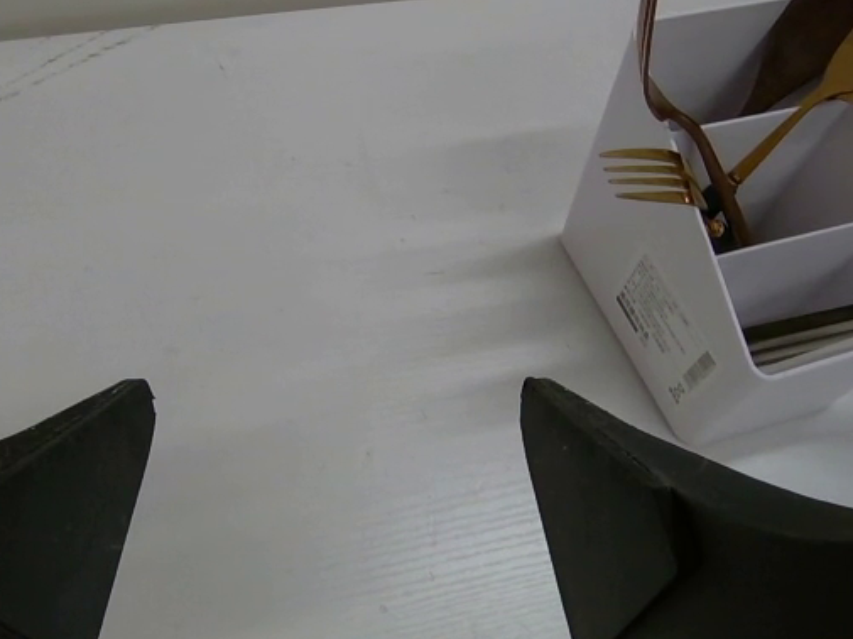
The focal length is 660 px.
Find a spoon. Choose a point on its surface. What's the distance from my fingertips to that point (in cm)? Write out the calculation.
Where the fingertips would meet: at (331, 392), depth: about 14.9 cm
Spoon: at (823, 10), depth: about 28.2 cm
Ahead = object depth - fingertip depth = 28.2 - 14.9 = 13.3 cm
Right of the fingertips: about 20.7 cm
Down from the fingertips: about -15.0 cm
Straight-line distance = sqrt(ahead^2 + right^2 + down^2) = sqrt(13.3^2 + 20.7^2 + (-15.0)^2) = 28.8 cm
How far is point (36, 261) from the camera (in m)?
0.373
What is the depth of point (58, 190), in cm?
40.3
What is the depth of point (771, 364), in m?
0.288
